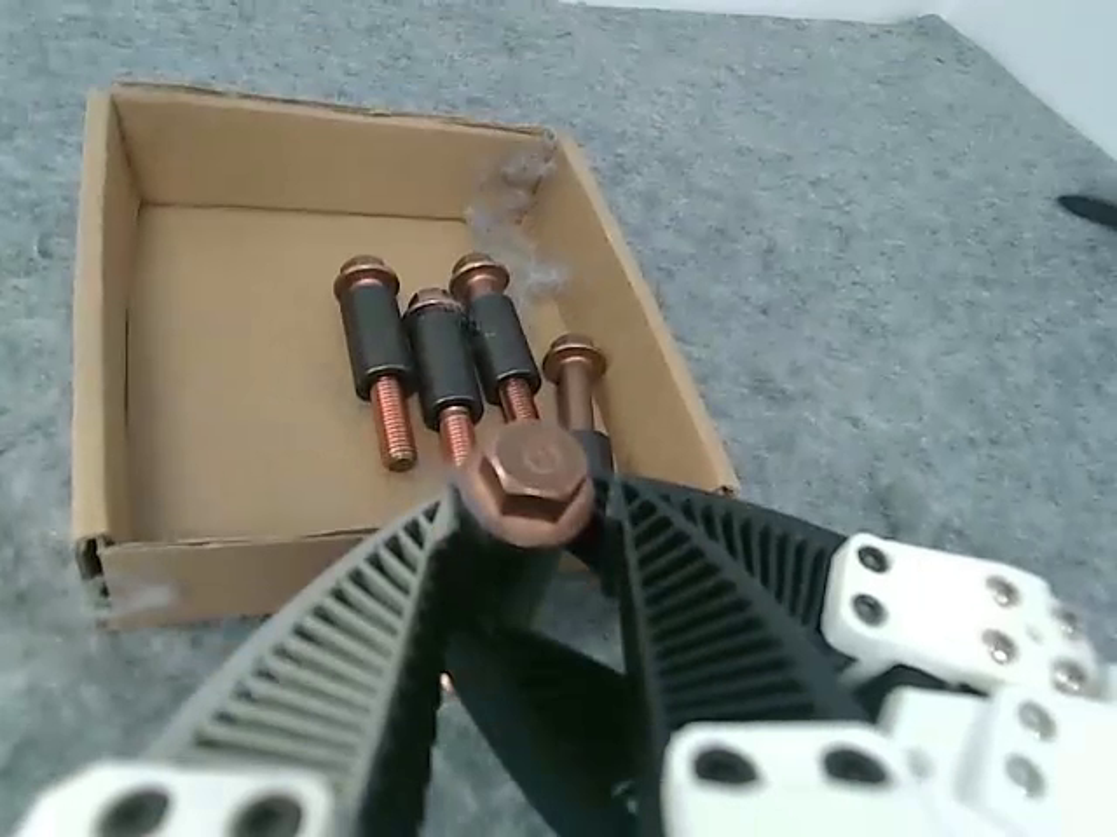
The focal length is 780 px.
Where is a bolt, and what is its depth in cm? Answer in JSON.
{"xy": [533, 483], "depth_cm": 10.8}
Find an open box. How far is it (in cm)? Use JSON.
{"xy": [105, 349], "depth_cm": 18.3}
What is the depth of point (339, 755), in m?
0.080
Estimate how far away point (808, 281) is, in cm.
35.7
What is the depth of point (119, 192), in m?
0.227
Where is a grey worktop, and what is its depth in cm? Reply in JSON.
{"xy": [838, 210], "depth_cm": 41.3}
